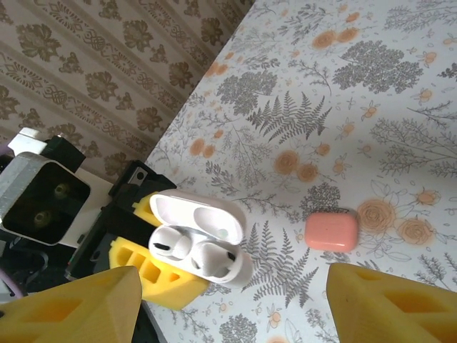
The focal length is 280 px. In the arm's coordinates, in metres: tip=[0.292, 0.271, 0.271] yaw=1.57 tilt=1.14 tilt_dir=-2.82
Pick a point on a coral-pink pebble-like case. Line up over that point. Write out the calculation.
Coral-pink pebble-like case: at (329, 231)
Going straight down, the gripper lands at: (387, 328)
Error right in the picture: about -0.027 m
Error up in the picture: about 0.097 m
Picture right, in the arm's axes = (cos(yaw), sin(yaw)) = (cos(1.57), sin(1.57)) = (0.001, 1.000)
Picture up, in the arm's axes = (-sin(yaw), cos(yaw)) = (-1.000, 0.001)
Move = error right * picture right + error up * picture up = -0.027 * (0.001, 1.000) + 0.097 * (-1.000, 0.001) = (-0.097, -0.027) m
Target = tip + move = (0.292, 0.271) + (-0.097, -0.027) = (0.195, 0.244) m
Distance to move = sqrt((-0.097)^2 + (-0.027)^2) = 0.101 m
Lined up to begin with (within 0.02 m)? 0.101 >= 0.02, so no
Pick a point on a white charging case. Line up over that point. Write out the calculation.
White charging case: at (194, 214)
Going straight down, the gripper lands at: (387, 328)
Error right in the picture: about -0.035 m
Error up in the picture: about 0.040 m
Picture right, in the arm's axes = (cos(yaw), sin(yaw)) = (cos(1.57), sin(1.57)) = (0.001, 1.000)
Picture up, in the arm's axes = (-sin(yaw), cos(yaw)) = (-1.000, 0.001)
Move = error right * picture right + error up * picture up = -0.035 * (0.001, 1.000) + 0.040 * (-1.000, 0.001) = (-0.040, -0.035) m
Target = tip + move = (0.292, 0.271) + (-0.040, -0.035) = (0.252, 0.236) m
Distance to move = sqrt((-0.040)^2 + (-0.035)^2) = 0.053 m
Lined up to begin with (within 0.02 m)? 0.053 >= 0.02, so no
